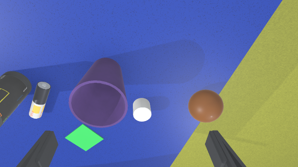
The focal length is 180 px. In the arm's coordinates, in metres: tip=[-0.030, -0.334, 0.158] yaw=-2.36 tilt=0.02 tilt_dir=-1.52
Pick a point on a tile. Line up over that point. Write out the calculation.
Tile: at (84, 137)
Going straight down, the gripper lands at: (130, 37)
Gap right in the picture ~ -0.100 m
Gap up in the picture ~ -0.207 m
Picture right, in the arm's axes = (cos(yaw), sin(yaw)) = (cos(-2.36), sin(-2.36)) = (-0.710, -0.704)
Picture up, in the arm's axes = (-sin(yaw), cos(yaw)) = (0.704, -0.710)
Move = gap right * picture right + gap up * picture up = -0.100 * (-0.710, -0.704) + (-0.207) * (0.704, -0.710) = (-0.075, 0.217) m
Target = tip + move = (-0.030, -0.334) + (-0.075, 0.217) = (-0.105, -0.117) m
Distance to move = sqrt((-0.075)**2 + 0.217**2) = 0.230 m
Already lined up (within 0.02 m)? 0.230 >= 0.02, so no
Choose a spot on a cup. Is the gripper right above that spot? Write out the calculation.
Cup: at (100, 97)
Going straight down, the gripper lands at: (130, 37)
Gap right in the picture ~ -0.047 m
Gap up in the picture ~ -0.080 m
Picture right, in the arm's axes = (cos(yaw), sin(yaw)) = (cos(-2.36), sin(-2.36)) = (-0.710, -0.704)
Picture up, in the arm's axes = (-sin(yaw), cos(yaw)) = (0.704, -0.710)
Move = gap right * picture right + gap up * picture up = -0.047 * (-0.710, -0.704) + (-0.080) * (0.704, -0.710) = (-0.023, 0.090) m
Target = tip + move = (-0.030, -0.334) + (-0.023, 0.090) = (-0.053, -0.244) m
Distance to move = sqrt((-0.023)**2 + 0.090**2) = 0.093 m
Lined up (within 0.02 m)? 0.093 >= 0.02, so no
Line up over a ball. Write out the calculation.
Ball: at (205, 106)
Going straight down, the gripper lands at: (130, 37)
Gap right in the picture ~ 0.118 m
Gap up in the picture ~ -0.091 m
Picture right, in the arm's axes = (cos(yaw), sin(yaw)) = (cos(-2.36), sin(-2.36)) = (-0.710, -0.704)
Picture up, in the arm's axes = (-sin(yaw), cos(yaw)) = (0.704, -0.710)
Move = gap right * picture right + gap up * picture up = 0.118 * (-0.710, -0.704) + (-0.091) * (0.704, -0.710) = (-0.148, -0.018) m
Target = tip + move = (-0.030, -0.334) + (-0.148, -0.018) = (-0.178, -0.352) m
Distance to move = sqrt((-0.148)**2 + (-0.018)**2) = 0.149 m
Already lined up (within 0.02 m)? 0.149 >= 0.02, so no
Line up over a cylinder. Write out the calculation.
Cylinder: at (142, 110)
Going straight down, the gripper lands at: (130, 37)
Gap right in the picture ~ 0.020 m
Gap up in the picture ~ -0.112 m
Picture right, in the arm's axes = (cos(yaw), sin(yaw)) = (cos(-2.36), sin(-2.36)) = (-0.710, -0.704)
Picture up, in the arm's axes = (-sin(yaw), cos(yaw)) = (0.704, -0.710)
Move = gap right * picture right + gap up * picture up = 0.020 * (-0.710, -0.704) + (-0.112) * (0.704, -0.710) = (-0.093, 0.065) m
Target = tip + move = (-0.030, -0.334) + (-0.093, 0.065) = (-0.123, -0.269) m
Distance to move = sqrt((-0.093)**2 + 0.065**2) = 0.113 m
Already lined up (within 0.02 m)? 0.113 >= 0.02, so no
